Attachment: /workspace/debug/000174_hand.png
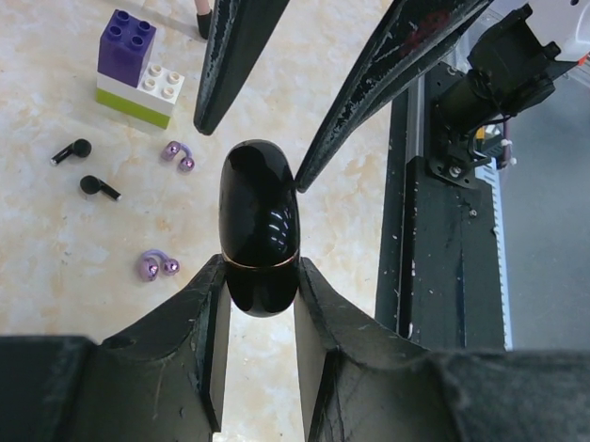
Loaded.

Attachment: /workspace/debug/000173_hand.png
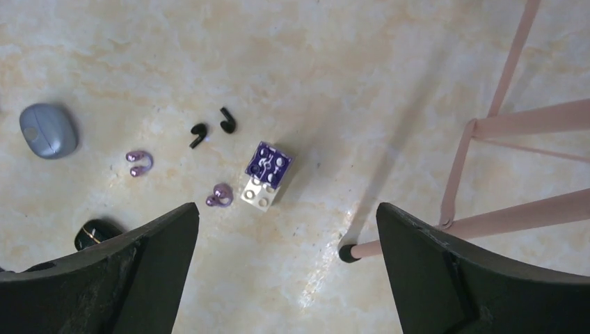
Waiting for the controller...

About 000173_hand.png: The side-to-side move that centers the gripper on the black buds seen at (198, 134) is 10.4 cm left.
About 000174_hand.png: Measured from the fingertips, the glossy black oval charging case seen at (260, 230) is 4.4 cm away.
